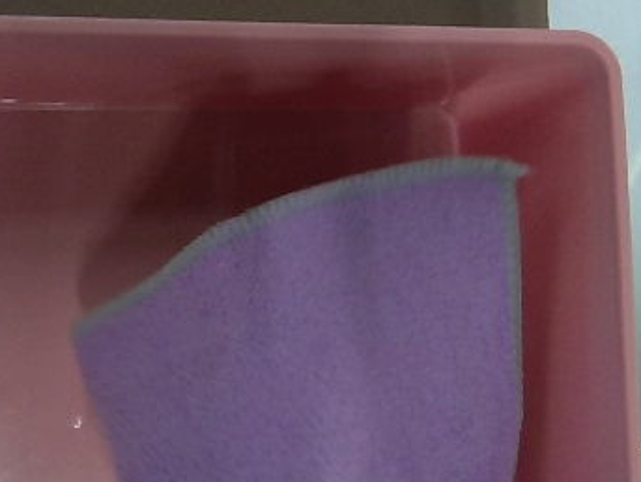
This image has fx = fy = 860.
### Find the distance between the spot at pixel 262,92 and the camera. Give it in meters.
0.305

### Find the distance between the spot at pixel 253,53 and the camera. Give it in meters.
0.250

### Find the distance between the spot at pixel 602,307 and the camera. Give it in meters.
0.274

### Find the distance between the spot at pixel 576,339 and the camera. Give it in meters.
0.287

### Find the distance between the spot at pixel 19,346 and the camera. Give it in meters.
0.315

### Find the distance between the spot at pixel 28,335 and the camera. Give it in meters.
0.316

